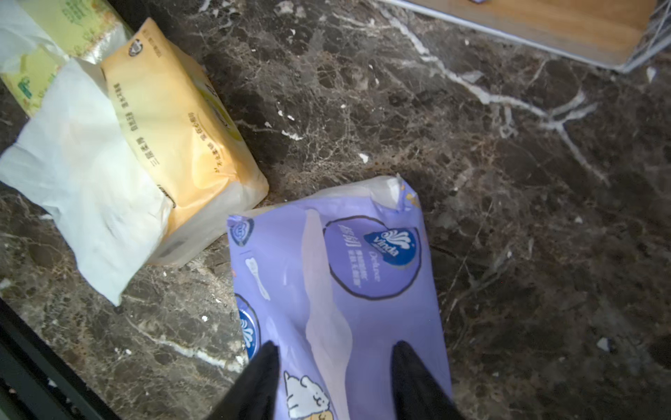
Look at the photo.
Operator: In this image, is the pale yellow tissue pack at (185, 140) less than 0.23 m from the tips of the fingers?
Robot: yes
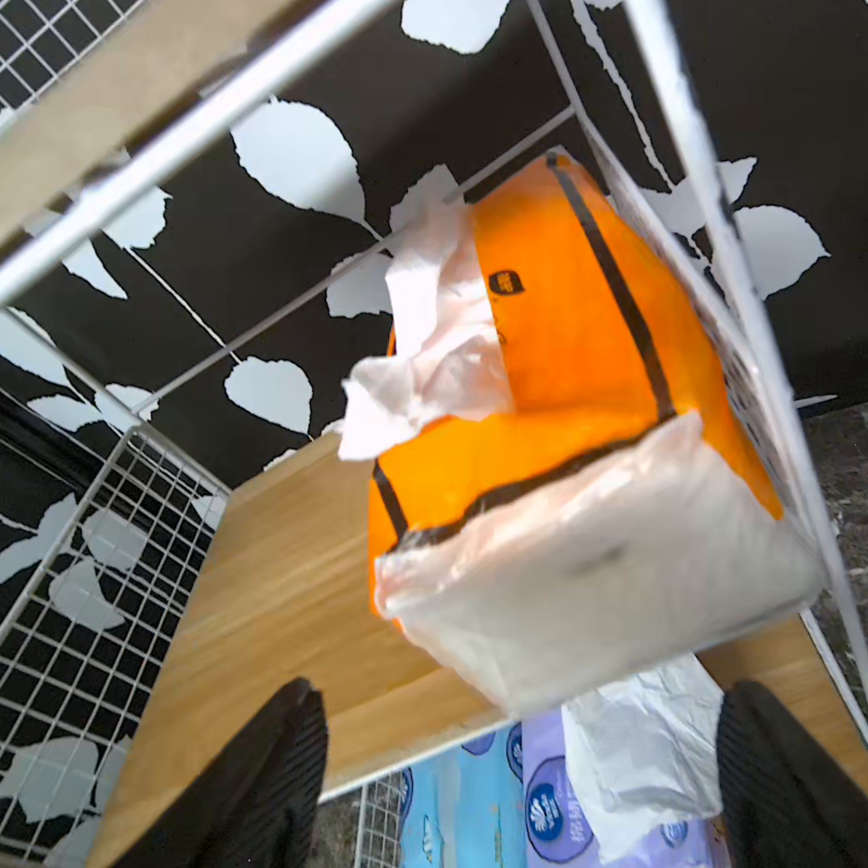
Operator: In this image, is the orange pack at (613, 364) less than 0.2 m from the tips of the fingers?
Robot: yes
